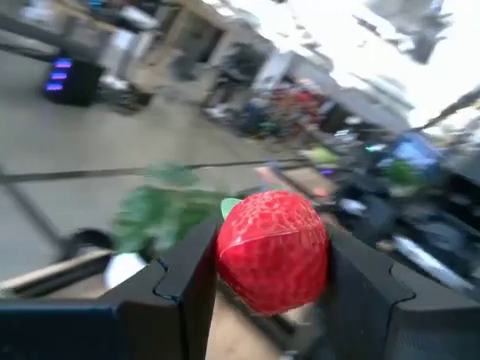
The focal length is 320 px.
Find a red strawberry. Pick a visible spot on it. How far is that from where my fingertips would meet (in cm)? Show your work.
Where the fingertips would meet: at (263, 239), depth ≈ 11.0 cm
Red strawberry: at (272, 251), depth ≈ 7.9 cm
Ahead = object depth - fingertip depth = 7.9 - 11.0 = -3.1 cm
Right of the fingertips ≈ -0.1 cm
Down from the fingertips ≈ -0.2 cm
Total distance = √(ahead² + right² + down²) = √((-3.1)² + (-0.1)² + (-0.2)²) = 3.1 cm
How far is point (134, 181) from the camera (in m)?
2.73
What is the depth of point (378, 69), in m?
4.51
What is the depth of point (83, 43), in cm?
362.2
